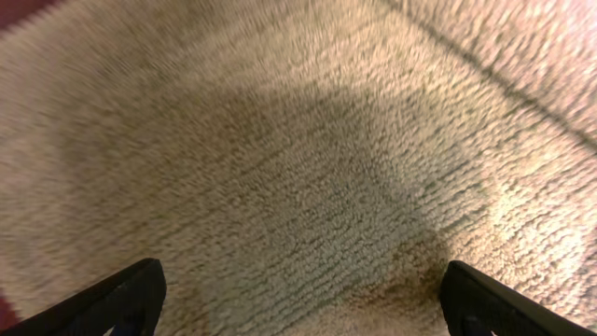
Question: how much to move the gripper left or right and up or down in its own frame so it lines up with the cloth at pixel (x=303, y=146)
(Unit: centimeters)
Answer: 0.2 to the right / 3.4 up

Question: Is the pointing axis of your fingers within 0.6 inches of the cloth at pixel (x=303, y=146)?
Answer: No.

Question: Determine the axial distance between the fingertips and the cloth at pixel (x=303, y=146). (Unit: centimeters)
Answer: 2.6

